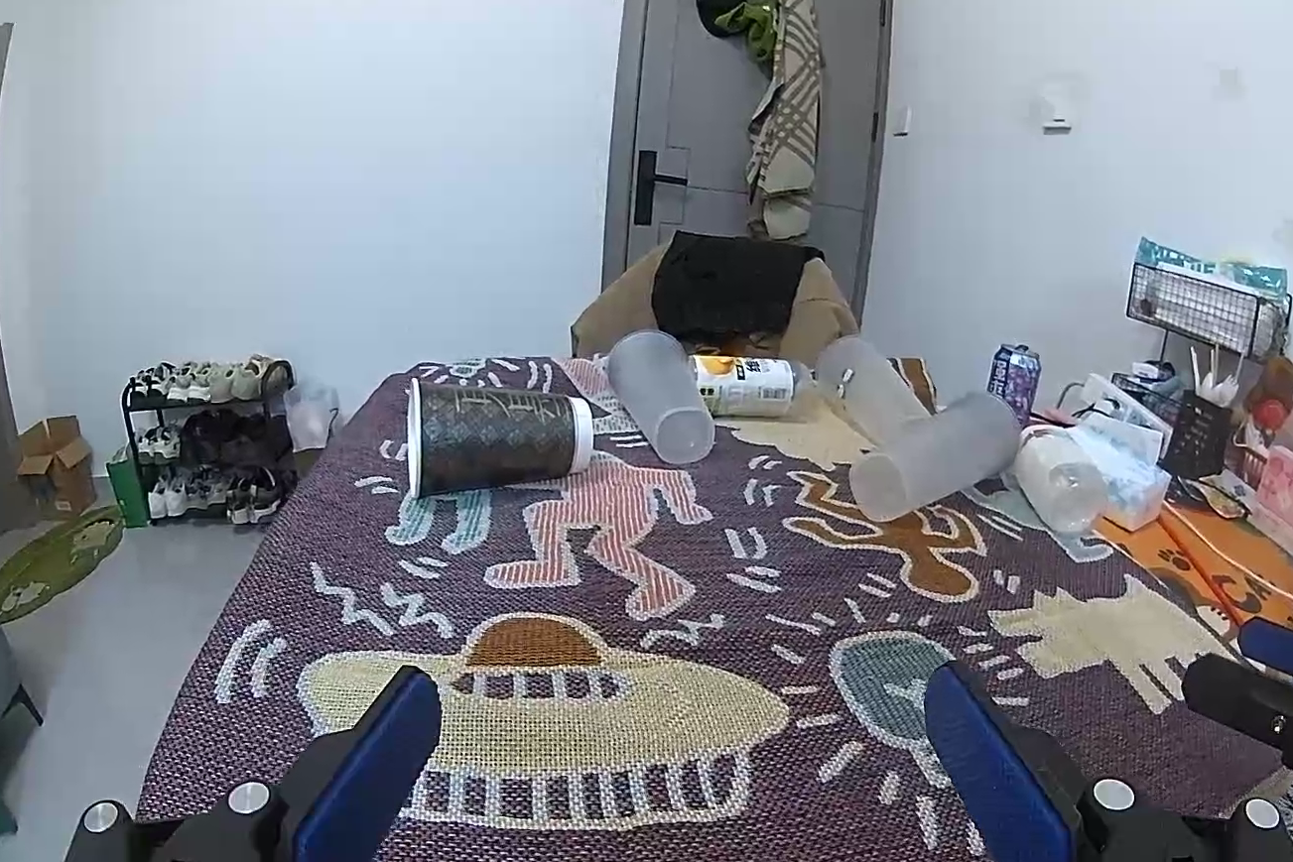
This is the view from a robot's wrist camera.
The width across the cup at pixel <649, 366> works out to 7.1 cm.
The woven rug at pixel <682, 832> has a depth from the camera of 21.2 cm.
